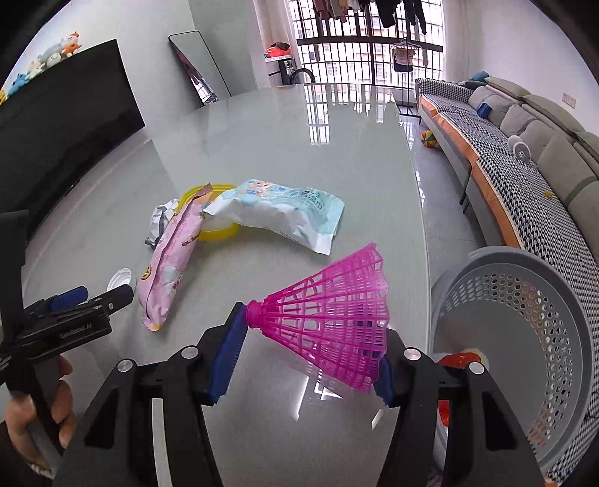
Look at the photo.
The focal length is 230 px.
[request] Tell me the distance between the camera and pixel x=496, y=231. A rough figure will do.
[reply] 71 cm.
[request] How far away does pixel x=220, y=123 sit from the point where this was shot? A rough figure will do.
[reply] 52 cm.
[request] Compute the norm of the vector from pixel x=220, y=123 to pixel x=496, y=231. A rough figure will do.
[reply] 109 cm.
[request] Where along the depth axis is pixel x=352, y=237, counting from the camera? A rough figure will do.
[reply] 19 cm.
[request] Is pixel x=471, y=109 more in the foreground than pixel x=443, y=287? Reply YES or NO.
[reply] NO.
